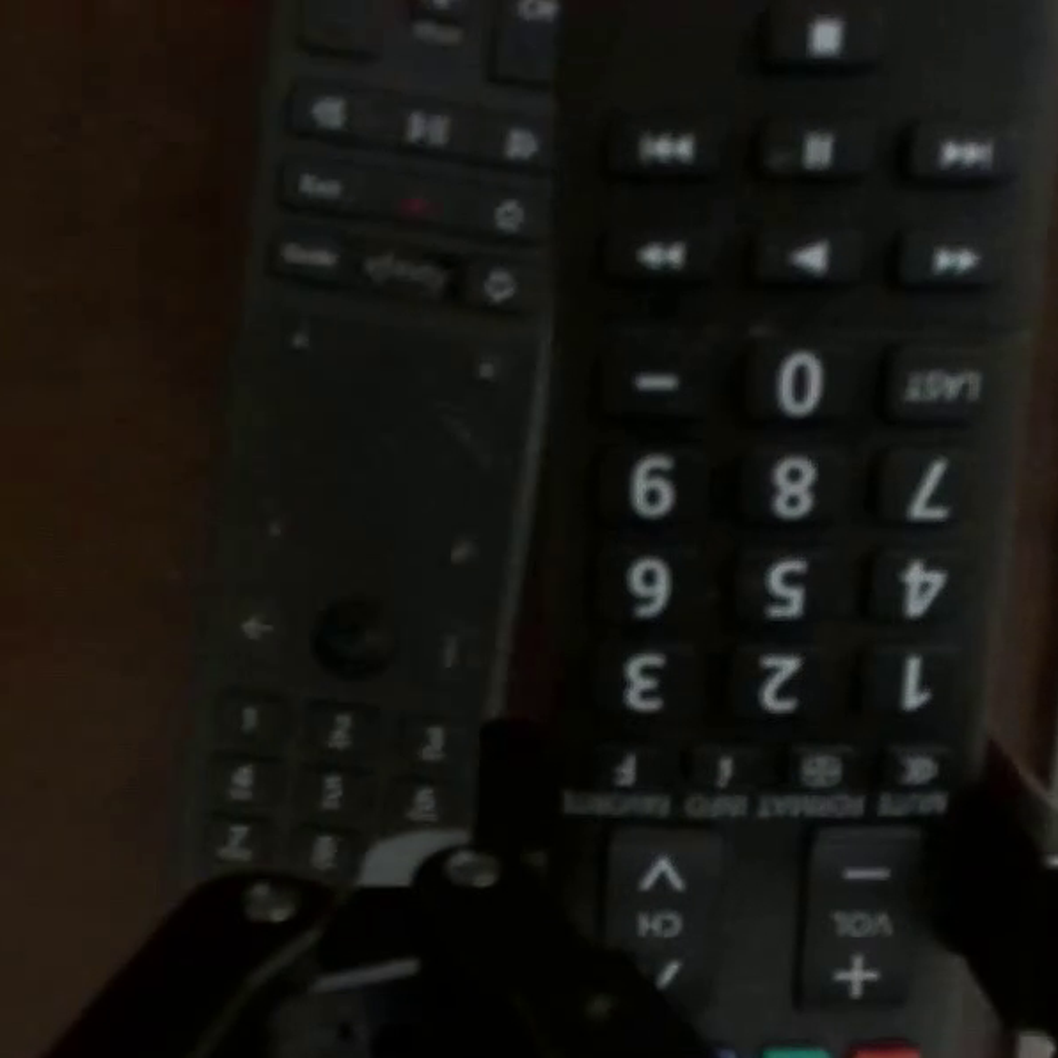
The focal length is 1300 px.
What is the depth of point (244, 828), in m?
0.190
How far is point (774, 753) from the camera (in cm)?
14.5
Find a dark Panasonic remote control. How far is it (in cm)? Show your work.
Location: (806, 144)
Opposite edges: (539, 527), (1002, 548)
Size in the image = √((1002 - 539)² + (548 - 527)²) = 463 px
True size ≈ 5.0 cm
Depth = focal length · true size / size in the image = 1300 · 5.0 / 463 = 14.0 cm
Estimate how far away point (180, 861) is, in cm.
19.3
